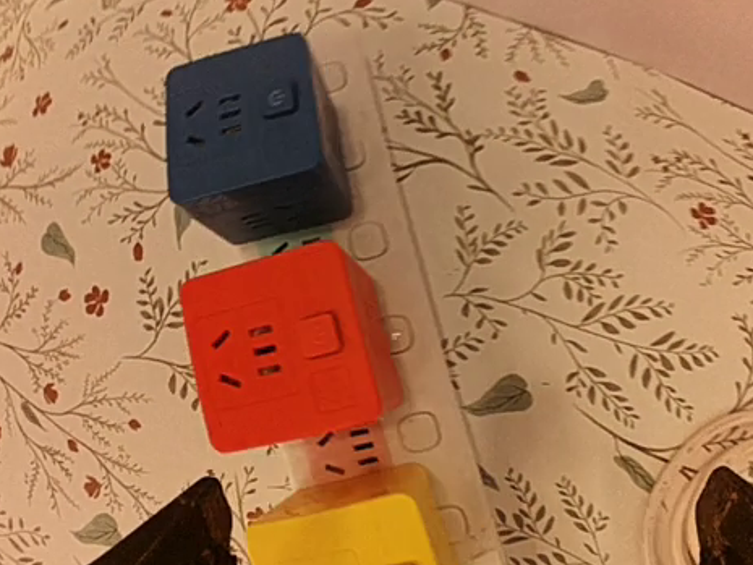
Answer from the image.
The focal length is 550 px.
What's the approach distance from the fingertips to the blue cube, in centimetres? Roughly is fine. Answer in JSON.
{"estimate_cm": 11}
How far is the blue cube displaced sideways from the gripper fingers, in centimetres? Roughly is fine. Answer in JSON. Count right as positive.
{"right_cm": -7}
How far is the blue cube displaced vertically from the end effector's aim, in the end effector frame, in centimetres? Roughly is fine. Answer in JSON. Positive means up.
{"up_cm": 3}
